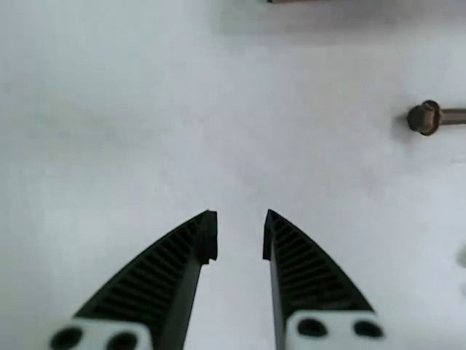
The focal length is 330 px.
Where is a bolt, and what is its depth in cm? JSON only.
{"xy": [437, 117], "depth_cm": 19.8}
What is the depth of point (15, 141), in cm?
20.9
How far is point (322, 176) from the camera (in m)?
0.21
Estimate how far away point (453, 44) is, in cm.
19.7
